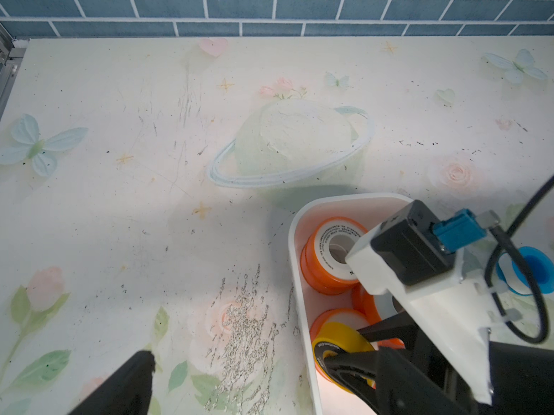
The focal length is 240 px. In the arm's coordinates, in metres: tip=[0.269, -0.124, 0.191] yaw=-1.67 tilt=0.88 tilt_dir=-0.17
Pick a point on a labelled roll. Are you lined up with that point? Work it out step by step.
Labelled roll: pixel (333, 239)
Where the gripper would land, going straight down: (248, 335)
Error right in the picture ≈ 0.090 m
Error up in the picture ≈ 0.090 m
Picture right, in the arm's axes = (cos(yaw), sin(yaw)) = (cos(-1.67), sin(-1.67)) = (-0.099, -0.995)
Picture up, in the arm's axes = (-sin(yaw), cos(yaw)) = (0.995, -0.099)
Move = error right · picture right + error up · picture up = 0.090 · (-0.099, -0.995) + 0.090 · (0.995, -0.099) = (0.081, -0.098) m
Target = tip + move = (0.269, -0.124) + (0.081, -0.098) = (0.350, -0.222) m
Distance to move = √(0.081² + (-0.098)²) = 0.127 m
Lined up (within 0.02 m)? 0.127 ≥ 0.02, so no
